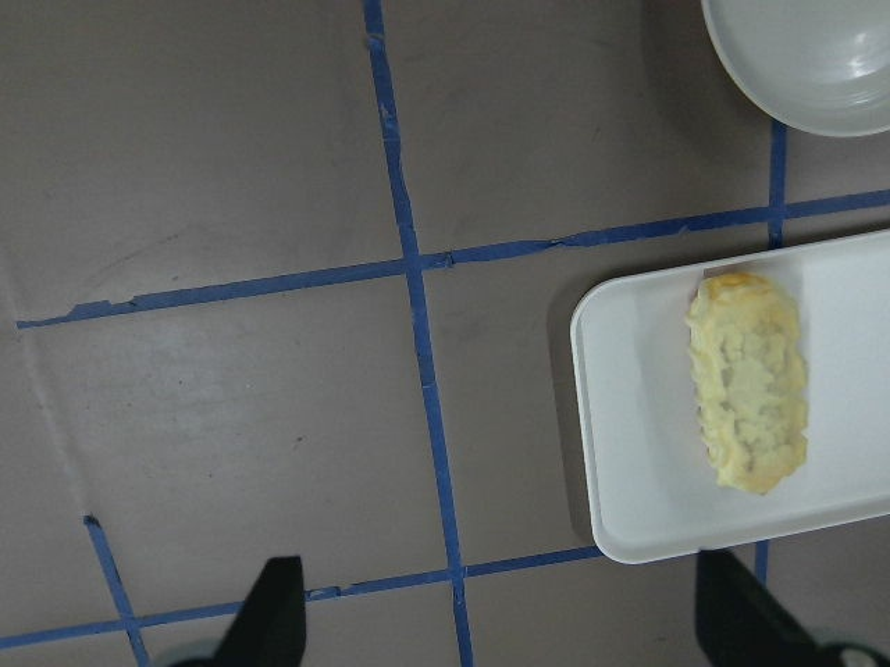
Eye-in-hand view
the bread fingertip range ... 30.2 cm
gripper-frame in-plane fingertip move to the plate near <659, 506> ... Right 14.4 cm, down 10.0 cm
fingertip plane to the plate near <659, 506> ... 31.0 cm
